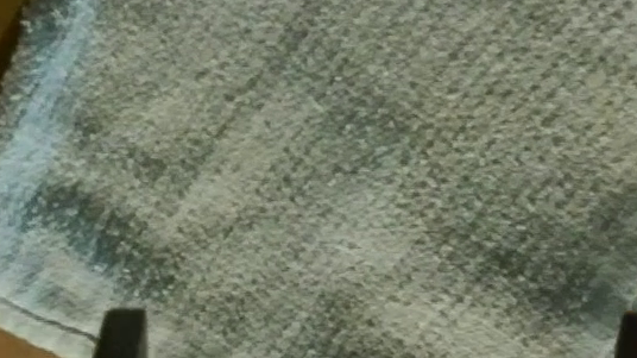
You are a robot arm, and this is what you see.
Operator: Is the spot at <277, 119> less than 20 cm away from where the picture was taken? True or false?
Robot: false
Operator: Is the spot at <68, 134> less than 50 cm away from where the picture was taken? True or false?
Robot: true
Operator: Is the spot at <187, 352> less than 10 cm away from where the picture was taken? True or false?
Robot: false
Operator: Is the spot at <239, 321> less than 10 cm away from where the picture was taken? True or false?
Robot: false
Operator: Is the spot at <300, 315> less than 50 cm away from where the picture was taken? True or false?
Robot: true
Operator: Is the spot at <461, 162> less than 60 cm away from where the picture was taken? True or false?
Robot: true
